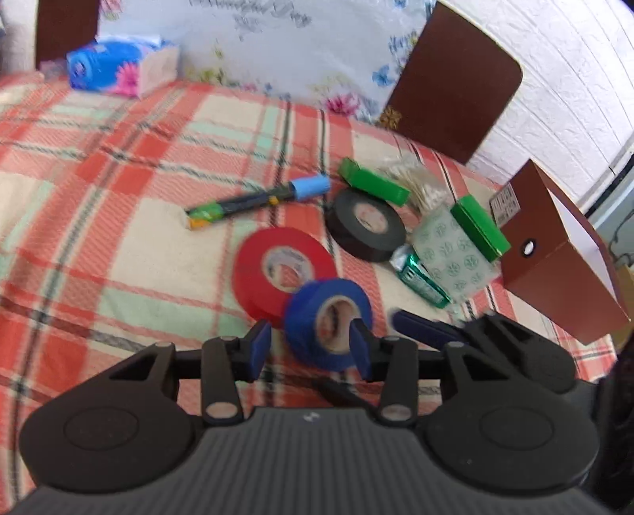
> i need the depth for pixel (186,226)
21.1 centimetres
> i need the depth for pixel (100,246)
17.4 centimetres
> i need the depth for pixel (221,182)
25.0 centimetres
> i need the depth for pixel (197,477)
3.9 centimetres
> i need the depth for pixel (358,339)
11.7 centimetres
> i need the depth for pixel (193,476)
3.9 centimetres
